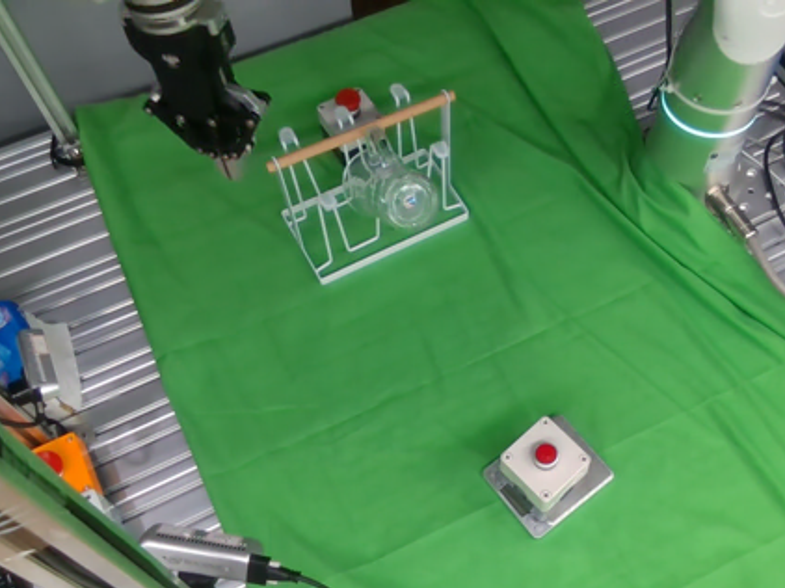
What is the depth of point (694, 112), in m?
1.051
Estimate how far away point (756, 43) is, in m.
0.942
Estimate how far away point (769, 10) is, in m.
0.899
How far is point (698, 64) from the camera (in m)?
0.995
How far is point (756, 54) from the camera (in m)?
0.960
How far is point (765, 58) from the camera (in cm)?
97.1
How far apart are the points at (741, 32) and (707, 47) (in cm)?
5.1
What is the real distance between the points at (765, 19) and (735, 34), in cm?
3.3
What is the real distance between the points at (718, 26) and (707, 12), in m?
0.023
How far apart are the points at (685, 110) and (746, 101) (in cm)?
7.3
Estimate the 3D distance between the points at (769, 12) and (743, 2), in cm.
3.6
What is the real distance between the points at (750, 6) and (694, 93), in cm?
15.1
